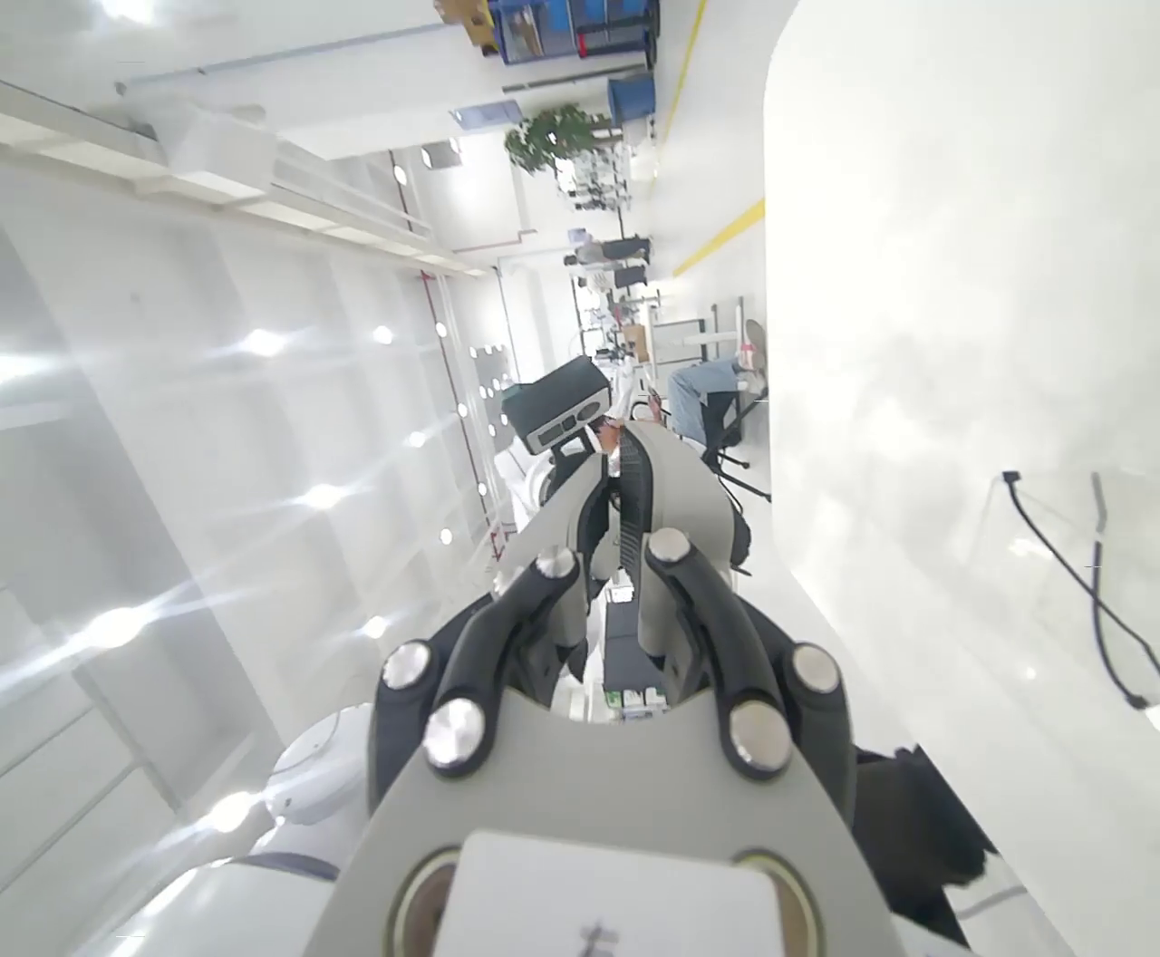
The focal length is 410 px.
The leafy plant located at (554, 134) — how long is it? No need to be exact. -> Roughly 1.2 meters.
